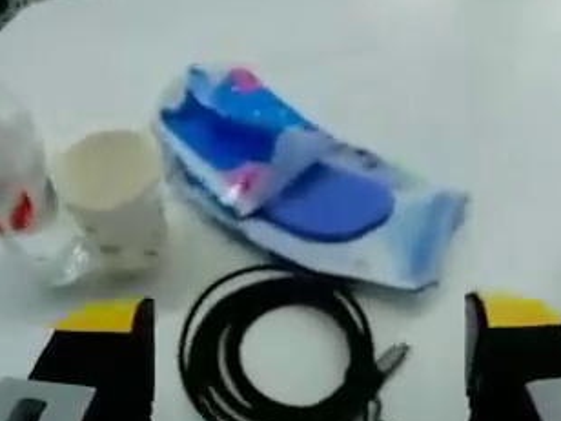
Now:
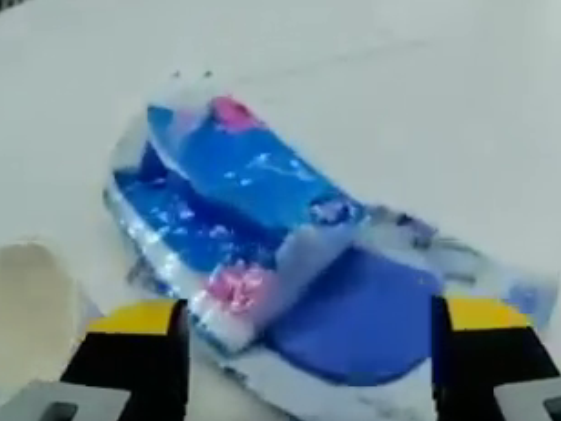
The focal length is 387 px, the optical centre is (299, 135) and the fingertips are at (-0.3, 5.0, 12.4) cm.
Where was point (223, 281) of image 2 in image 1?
[234, 175]
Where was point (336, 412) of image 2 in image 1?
[309, 256]
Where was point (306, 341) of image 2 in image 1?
[290, 213]
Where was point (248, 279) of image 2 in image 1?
[252, 171]
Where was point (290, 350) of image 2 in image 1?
[279, 218]
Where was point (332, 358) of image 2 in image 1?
[307, 223]
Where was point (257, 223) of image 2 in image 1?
[261, 134]
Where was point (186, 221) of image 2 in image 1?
[210, 141]
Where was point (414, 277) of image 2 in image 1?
[365, 182]
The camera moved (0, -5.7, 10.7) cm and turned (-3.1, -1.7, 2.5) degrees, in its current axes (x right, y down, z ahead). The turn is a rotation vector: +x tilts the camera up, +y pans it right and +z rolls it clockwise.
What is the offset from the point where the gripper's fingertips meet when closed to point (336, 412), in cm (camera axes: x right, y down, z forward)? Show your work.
Same point in image 1: (309, 256)
Lens distortion: too large to triangulate
Estimated depth ≈ 13.8 cm
Right of the camera ≈ 1.6 cm
Down from the camera ≈ 12.2 cm
From the fingertips = (right, down, depth) − fingertips = (1.6, 12.2, 13.8) − (-0.3, 5.0, 12.4) = (1.9, 7.2, 1.4) cm
If I closed now, would that point be between the fingertips? no
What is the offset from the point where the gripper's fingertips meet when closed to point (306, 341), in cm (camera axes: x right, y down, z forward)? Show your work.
Same point in image 1: (290, 213)
Lens distortion: too large to triangulate
Estimated depth ≈ 16.5 cm
Right of the camera ≈ 0.3 cm
Down from the camera ≈ 9.8 cm
From the fingertips = (right, down, depth) − fingertips = (0.3, 9.8, 16.5) − (-0.3, 5.0, 12.4) = (0.6, 4.8, 4.1) cm
If I closed now, would that point be between the fingertips? no
